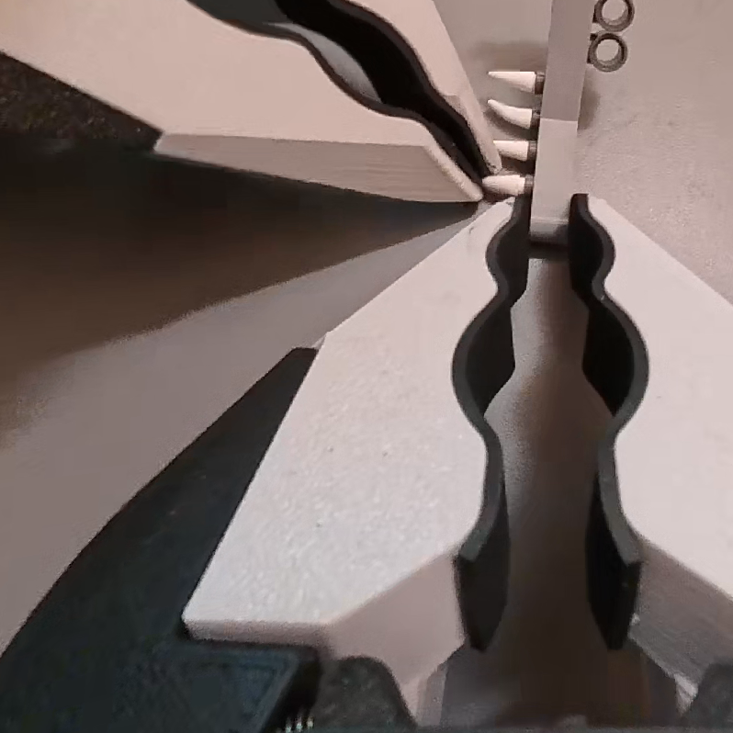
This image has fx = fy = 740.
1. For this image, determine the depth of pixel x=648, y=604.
7.0 centimeters
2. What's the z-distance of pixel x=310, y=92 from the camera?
11.7 centimeters
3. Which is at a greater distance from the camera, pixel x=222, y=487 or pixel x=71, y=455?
pixel x=71, y=455
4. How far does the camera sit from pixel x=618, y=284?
10.0 centimeters
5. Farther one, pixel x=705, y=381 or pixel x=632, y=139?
pixel x=632, y=139
